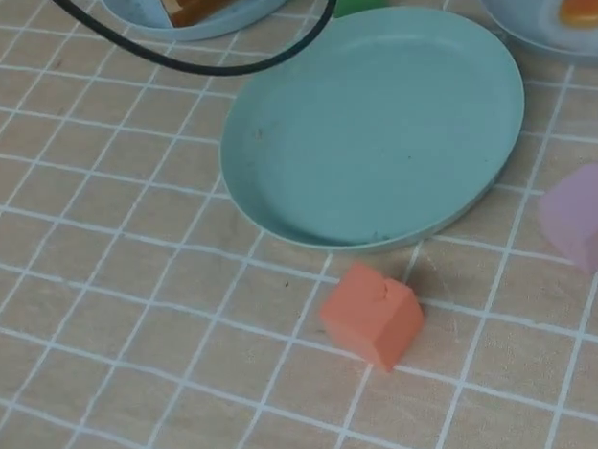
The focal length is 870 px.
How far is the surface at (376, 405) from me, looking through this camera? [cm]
Estimated at 43 centimetres.

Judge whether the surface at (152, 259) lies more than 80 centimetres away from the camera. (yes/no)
no

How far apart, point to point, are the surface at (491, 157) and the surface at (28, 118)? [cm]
Straight line: 35 centimetres.

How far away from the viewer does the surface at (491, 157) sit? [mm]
Approximately 487 millimetres.

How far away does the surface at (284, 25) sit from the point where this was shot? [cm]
I'd say 62 centimetres.

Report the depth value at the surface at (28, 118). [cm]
That's 65 centimetres.

